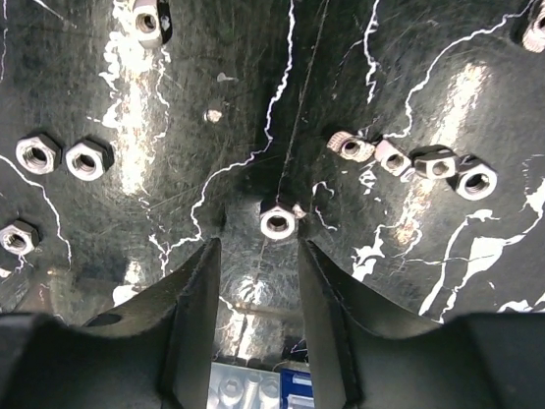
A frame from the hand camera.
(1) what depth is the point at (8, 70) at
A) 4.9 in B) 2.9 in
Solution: A
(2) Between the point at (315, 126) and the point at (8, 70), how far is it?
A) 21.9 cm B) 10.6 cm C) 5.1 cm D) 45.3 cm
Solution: B
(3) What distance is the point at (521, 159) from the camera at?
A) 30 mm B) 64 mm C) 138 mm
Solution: C
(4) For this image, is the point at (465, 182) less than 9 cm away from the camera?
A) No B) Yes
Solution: A
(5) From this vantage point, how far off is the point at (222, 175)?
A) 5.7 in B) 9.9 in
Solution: A
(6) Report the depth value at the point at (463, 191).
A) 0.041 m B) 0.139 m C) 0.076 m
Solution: B
